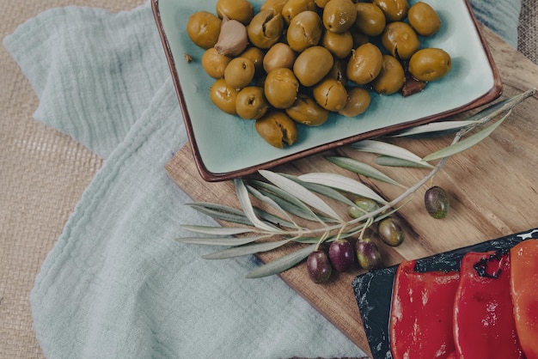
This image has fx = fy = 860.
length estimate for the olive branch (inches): 8.9
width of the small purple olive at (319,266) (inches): 0.5
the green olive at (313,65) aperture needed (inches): 0.7
